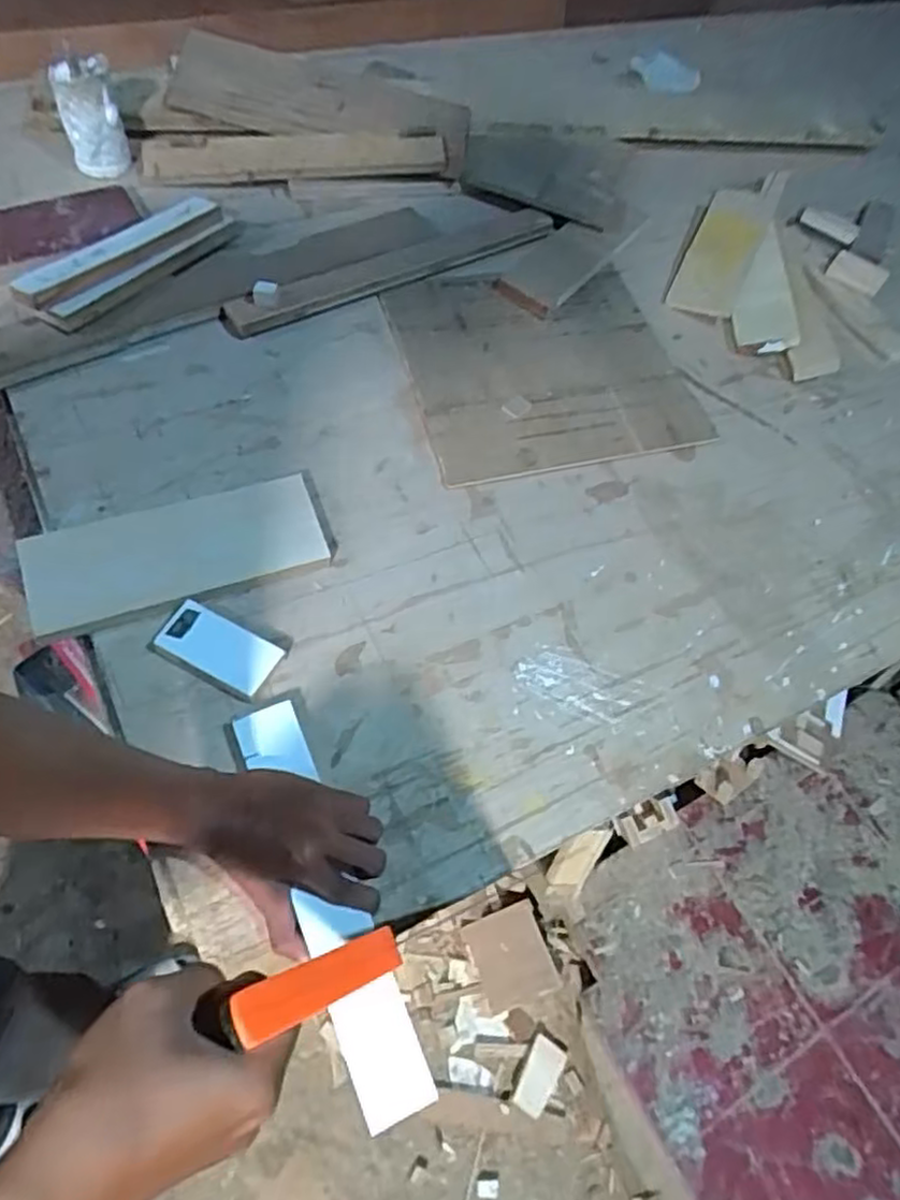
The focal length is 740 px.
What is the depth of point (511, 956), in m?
1.15
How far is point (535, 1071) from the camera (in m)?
1.08
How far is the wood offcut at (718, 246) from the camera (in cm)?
96.9
